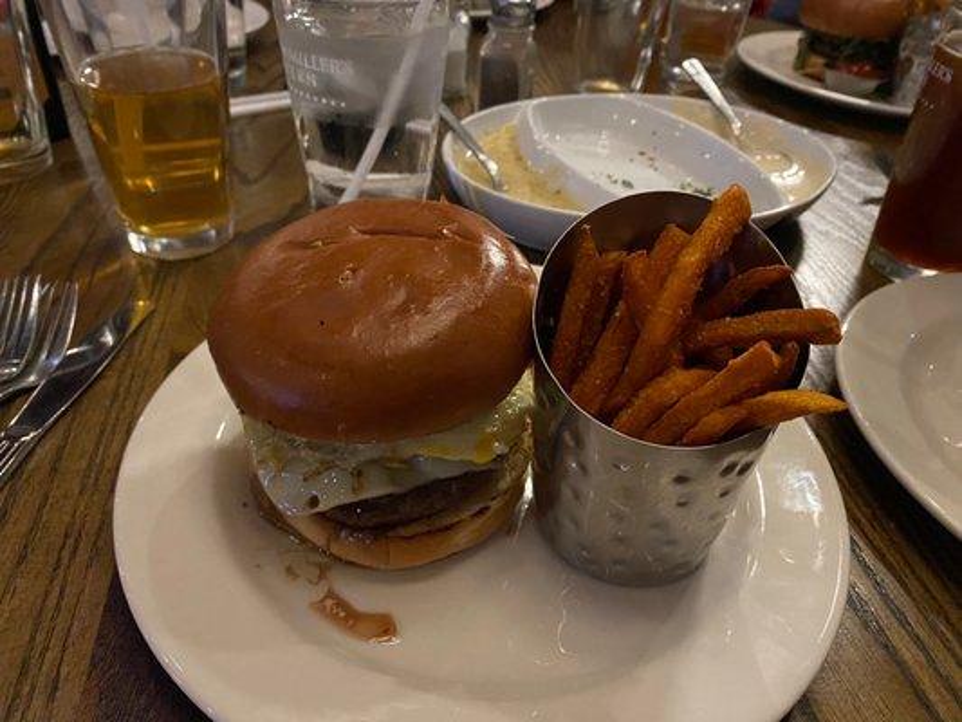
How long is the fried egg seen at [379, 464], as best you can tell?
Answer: roughly 8.9 centimeters
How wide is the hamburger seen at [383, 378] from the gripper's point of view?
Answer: roughly 11.9 centimeters
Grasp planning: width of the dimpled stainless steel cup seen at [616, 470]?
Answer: roughly 7.3 centimeters
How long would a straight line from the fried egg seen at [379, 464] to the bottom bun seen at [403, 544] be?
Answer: roughly 2.8 centimeters
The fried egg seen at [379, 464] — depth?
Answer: roughly 38.6 centimeters
